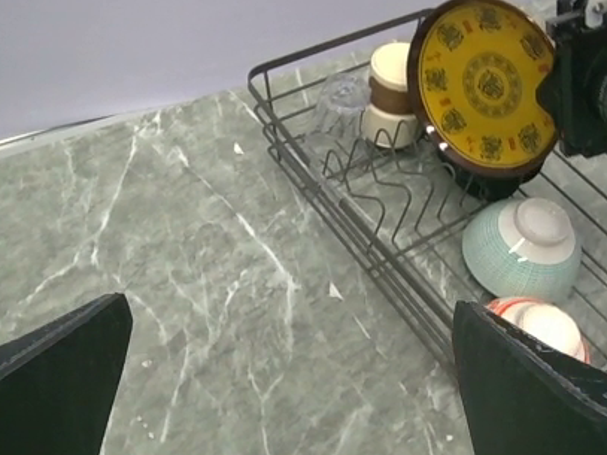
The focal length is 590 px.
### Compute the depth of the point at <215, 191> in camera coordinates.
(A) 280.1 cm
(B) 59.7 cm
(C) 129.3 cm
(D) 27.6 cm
(B)

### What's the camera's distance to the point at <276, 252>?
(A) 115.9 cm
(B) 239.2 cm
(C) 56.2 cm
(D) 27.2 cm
(C)

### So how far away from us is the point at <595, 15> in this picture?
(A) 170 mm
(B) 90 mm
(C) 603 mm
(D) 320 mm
(D)

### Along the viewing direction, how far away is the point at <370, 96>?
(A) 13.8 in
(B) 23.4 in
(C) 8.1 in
(B)

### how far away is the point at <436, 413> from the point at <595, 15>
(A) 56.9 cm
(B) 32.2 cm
(B)

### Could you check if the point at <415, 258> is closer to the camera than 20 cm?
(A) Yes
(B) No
(B)

